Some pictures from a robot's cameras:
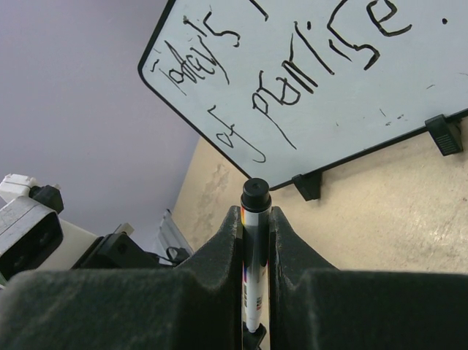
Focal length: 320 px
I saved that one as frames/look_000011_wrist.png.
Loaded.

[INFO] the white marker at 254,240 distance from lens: 11.6cm.
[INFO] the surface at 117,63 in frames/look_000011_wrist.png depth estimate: 71.9cm.
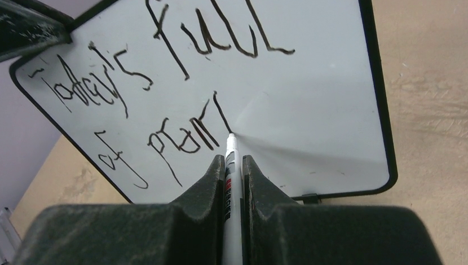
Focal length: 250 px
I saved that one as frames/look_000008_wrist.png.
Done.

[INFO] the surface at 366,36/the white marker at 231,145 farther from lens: The white marker at 231,145.
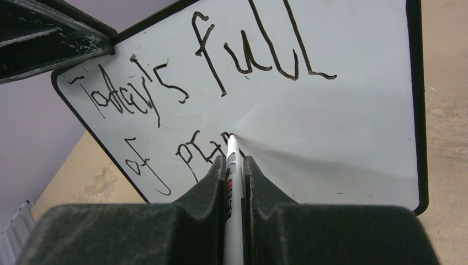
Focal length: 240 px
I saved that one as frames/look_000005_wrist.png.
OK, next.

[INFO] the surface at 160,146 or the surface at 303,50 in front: The surface at 303,50.
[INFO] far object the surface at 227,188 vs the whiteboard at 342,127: The whiteboard at 342,127.
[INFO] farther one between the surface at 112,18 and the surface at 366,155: The surface at 112,18.
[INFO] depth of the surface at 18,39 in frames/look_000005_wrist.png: 16.8cm.
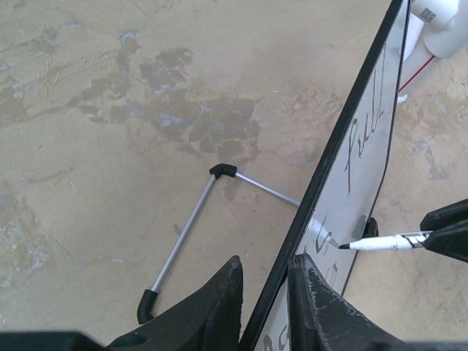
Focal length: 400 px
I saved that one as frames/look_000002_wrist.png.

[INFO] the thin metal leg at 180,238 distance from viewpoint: 34.7cm.
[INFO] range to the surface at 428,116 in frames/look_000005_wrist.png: 24.2cm.
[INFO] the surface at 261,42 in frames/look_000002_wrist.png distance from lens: 45.6cm.
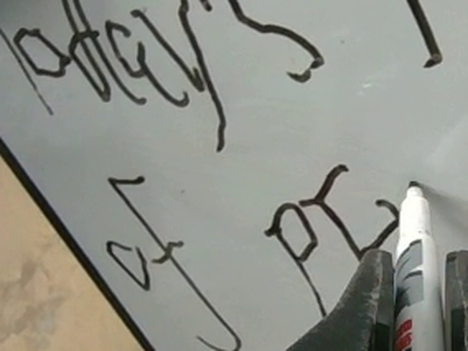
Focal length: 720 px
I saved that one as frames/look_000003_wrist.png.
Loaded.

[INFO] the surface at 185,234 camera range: 26.4cm.
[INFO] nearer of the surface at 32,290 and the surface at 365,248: The surface at 365,248.
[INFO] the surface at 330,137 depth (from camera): 20.4cm.
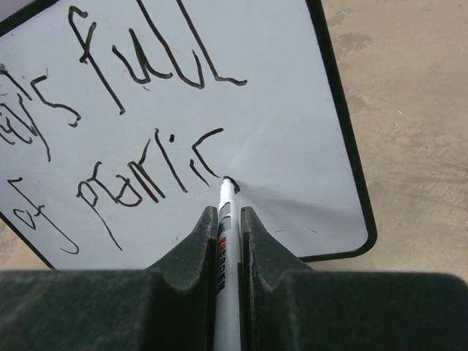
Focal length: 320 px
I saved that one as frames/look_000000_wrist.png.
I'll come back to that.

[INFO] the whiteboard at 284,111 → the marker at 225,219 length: 6.4cm.
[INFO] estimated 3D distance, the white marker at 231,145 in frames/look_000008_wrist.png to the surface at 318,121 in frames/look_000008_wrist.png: 6.4cm.
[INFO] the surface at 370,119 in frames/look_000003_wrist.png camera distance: 19.3cm.
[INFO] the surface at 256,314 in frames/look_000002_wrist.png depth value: 13.1cm.
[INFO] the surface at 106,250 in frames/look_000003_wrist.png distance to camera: 29.5cm.
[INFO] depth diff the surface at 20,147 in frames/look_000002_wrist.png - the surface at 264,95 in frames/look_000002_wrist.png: -7.3cm.
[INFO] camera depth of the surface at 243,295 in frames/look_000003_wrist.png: 26.8cm.
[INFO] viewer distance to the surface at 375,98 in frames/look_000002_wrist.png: 21.8cm.
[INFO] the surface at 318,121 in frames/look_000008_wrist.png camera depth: 17.4cm.
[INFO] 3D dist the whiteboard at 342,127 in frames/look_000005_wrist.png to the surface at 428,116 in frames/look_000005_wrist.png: 14.4cm.
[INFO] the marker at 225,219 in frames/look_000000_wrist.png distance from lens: 14.0cm.
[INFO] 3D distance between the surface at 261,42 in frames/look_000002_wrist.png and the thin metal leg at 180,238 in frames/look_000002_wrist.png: 24.4cm.
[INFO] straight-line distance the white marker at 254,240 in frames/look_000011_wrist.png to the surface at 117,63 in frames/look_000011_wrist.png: 71.1cm.
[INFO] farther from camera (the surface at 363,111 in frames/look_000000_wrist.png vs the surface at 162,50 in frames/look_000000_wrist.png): The surface at 363,111 in frames/look_000000_wrist.png.
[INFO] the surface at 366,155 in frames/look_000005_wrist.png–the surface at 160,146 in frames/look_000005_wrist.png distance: 18.4cm.
